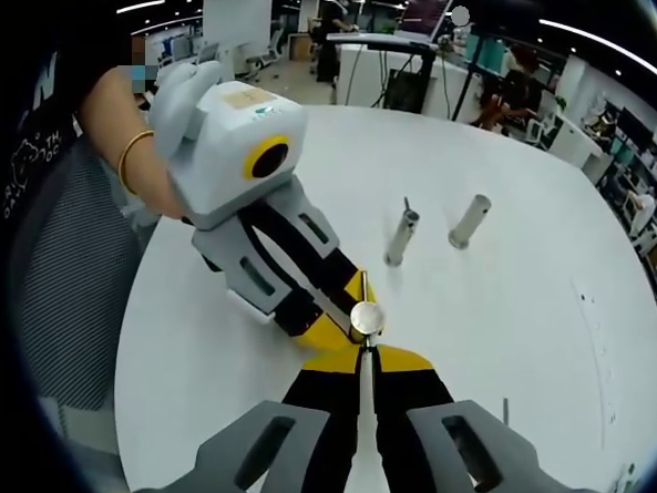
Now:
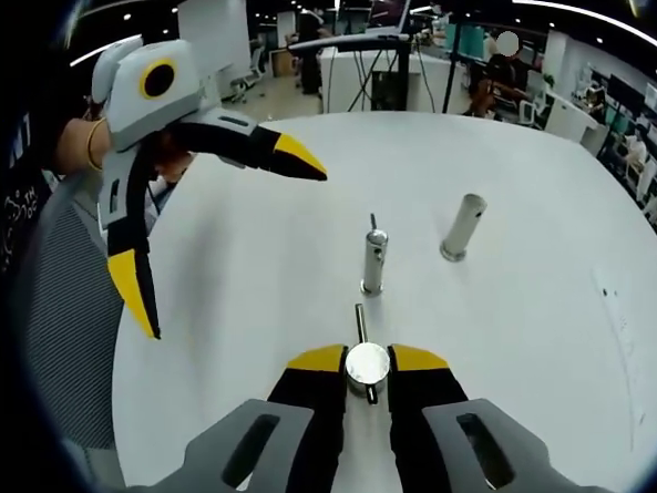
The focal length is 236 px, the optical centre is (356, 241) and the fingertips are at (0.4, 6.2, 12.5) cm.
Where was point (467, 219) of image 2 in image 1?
[475, 213]
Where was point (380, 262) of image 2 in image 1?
[410, 235]
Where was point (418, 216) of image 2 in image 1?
[431, 208]
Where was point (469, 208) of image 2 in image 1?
[478, 204]
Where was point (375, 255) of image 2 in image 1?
[408, 228]
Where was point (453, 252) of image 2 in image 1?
[459, 240]
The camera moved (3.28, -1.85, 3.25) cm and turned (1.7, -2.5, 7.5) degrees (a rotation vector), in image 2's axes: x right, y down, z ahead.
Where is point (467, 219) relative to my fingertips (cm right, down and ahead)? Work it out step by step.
Match in image 1: (475, 213)
Lens distortion: too large to triangulate
Depth by eye ≈ 17.0 cm
Right of the camera ≈ 8.8 cm
Down from the camera ≈ -1.7 cm
From the fingertips = (right, down, depth) - fingertips = (8.8, -1.7, 17.0) - (0.4, 6.2, 12.5) = (8.4, -7.9, 4.5) cm
Would closing now pinch that exact spot? no
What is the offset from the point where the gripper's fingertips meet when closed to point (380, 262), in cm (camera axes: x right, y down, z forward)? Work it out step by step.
Match in image 1: (410, 235)
Lens distortion: small
Without the rotation = (410, 235) rotated by (-1.7, 2.5, -7.5) degrees = (420, 234)
Parallax in x = 420 - 380 = 40 px
Pixels from centre = 420 - 356 = 64 px
Depth = (focal length * move right - pixels from centre * move ahead) / parallax = (236 * 3.28 - 64 * 3.25) / 40 = (774.08 - 208) / 40 = 566.08 / 40 = 14.2 cm
Right of the camera = (x - centre x) * depth / focal length = (380 - 356) * 14.2 / 236 = 1.4 cm
Down from the camera = (y - centre y) * depth / focal length = (262 - 241) * 14.2 / 236 = 1.3 cm
From the fingertips = (right, down, depth) - fingertips = (1.4, 1.3, 14.2) - (0.4, 6.2, 12.5) = (1.0, -4.9, 1.7) cm
Would closing now pinch that exact spot? no
